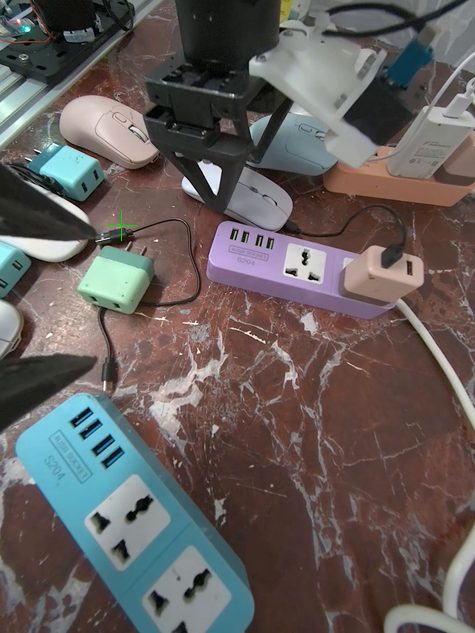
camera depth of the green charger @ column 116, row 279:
20.9 cm
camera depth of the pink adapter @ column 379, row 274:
18.9 cm
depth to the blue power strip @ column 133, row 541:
16.3 cm
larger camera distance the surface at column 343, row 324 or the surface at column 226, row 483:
the surface at column 343, row 324
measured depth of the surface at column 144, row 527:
16.6 cm
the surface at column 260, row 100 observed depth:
16.8 cm
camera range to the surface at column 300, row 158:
26.1 cm
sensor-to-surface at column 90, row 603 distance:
17.7 cm
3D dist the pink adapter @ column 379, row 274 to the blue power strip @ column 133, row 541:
22.0 cm
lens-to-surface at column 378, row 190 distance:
30.2 cm
